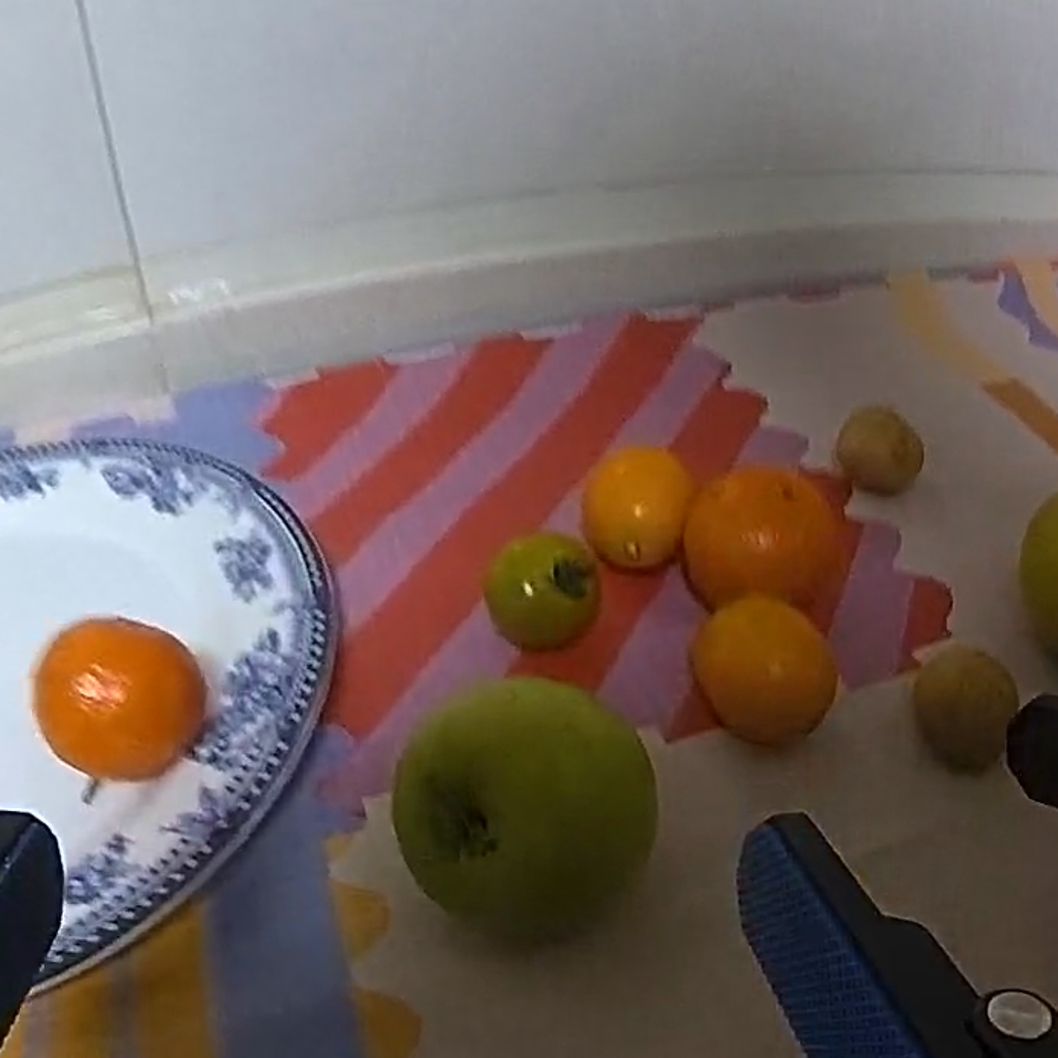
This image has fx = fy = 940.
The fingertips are 0.064 m off the counter.
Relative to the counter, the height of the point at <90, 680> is 0.035 m.
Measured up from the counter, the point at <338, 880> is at 0.000 m.
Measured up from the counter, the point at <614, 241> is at 0.042 m.
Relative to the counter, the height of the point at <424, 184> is 0.071 m.
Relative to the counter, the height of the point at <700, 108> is 0.092 m.
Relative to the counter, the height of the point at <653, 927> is 0.000 m.
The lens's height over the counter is 0.174 m.
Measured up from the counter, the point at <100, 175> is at 0.099 m.
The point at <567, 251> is 0.041 m above the counter.
